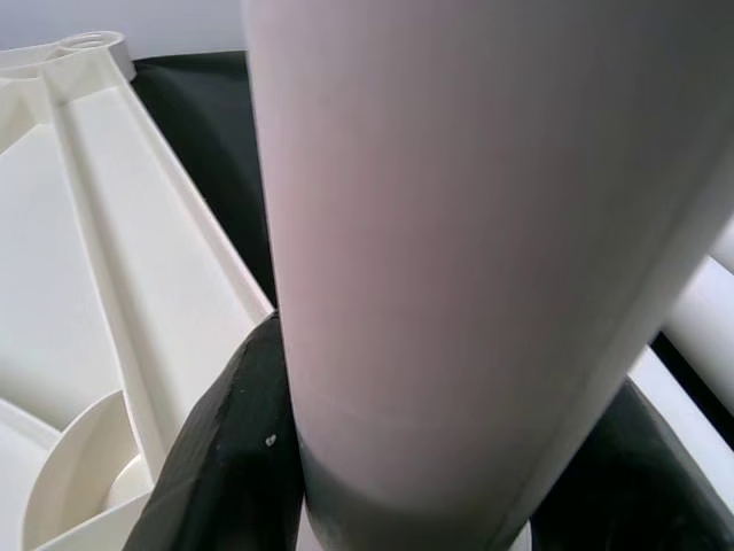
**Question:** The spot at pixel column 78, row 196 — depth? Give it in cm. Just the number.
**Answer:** 21.8

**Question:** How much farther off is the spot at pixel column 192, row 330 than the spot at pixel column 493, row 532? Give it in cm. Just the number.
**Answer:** 8.3

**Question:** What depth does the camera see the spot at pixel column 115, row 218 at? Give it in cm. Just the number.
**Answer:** 20.3

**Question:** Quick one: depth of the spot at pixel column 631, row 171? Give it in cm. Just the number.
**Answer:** 4.1

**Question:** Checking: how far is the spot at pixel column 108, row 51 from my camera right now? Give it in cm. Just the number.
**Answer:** 35.2

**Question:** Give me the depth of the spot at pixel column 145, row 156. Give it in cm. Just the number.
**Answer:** 24.4

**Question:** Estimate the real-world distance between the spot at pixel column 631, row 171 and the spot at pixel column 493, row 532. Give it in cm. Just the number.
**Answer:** 5.0

